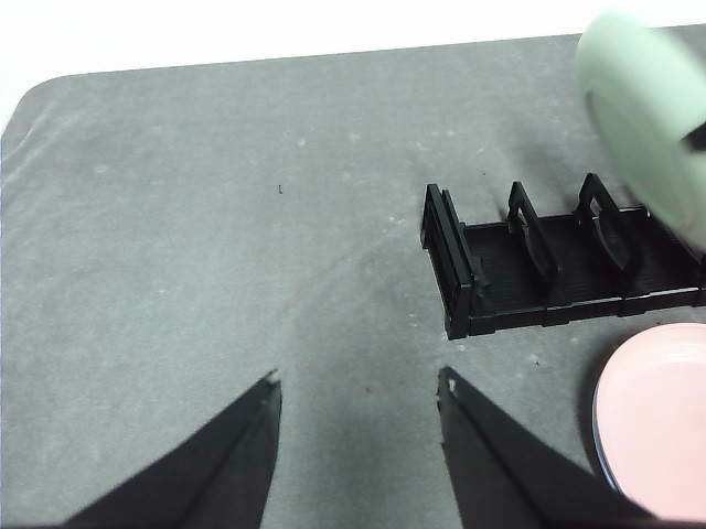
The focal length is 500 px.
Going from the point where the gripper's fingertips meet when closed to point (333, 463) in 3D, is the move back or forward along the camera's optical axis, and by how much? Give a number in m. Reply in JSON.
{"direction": "forward", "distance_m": 0.254}

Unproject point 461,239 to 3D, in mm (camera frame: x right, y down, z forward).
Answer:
(82, -21, 409)

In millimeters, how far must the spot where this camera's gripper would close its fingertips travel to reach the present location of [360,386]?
301

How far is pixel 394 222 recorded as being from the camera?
530 millimetres

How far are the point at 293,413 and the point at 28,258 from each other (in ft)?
1.074

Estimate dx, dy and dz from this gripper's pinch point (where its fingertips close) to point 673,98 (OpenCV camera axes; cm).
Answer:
(17.6, -12.4, 16.2)

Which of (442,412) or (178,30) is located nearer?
(442,412)

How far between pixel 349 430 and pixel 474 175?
12.76 inches

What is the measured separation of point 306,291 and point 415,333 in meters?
0.111

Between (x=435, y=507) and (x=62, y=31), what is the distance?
2.450 feet

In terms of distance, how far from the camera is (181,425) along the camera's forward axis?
398 mm

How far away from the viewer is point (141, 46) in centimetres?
71.2

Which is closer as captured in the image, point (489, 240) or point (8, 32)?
point (489, 240)

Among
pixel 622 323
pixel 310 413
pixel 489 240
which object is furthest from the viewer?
pixel 489 240

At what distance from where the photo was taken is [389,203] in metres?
0.548

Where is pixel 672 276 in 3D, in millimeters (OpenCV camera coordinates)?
(283, 10, 459)

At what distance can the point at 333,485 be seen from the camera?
36.7 cm

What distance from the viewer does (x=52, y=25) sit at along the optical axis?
0.676 m

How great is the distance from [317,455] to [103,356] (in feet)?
0.687

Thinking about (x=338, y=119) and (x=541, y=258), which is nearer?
(x=541, y=258)

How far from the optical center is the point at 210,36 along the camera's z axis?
0.711 m

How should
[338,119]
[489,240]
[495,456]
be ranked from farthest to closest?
[338,119]
[489,240]
[495,456]

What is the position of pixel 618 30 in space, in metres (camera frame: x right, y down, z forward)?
(0.167, -0.153, 0.327)

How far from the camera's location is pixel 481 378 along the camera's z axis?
0.418m

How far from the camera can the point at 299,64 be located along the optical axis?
0.727 metres

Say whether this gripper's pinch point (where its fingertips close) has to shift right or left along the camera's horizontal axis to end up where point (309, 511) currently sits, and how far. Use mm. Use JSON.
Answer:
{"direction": "left", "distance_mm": 38}

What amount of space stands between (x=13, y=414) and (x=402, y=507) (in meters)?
0.317
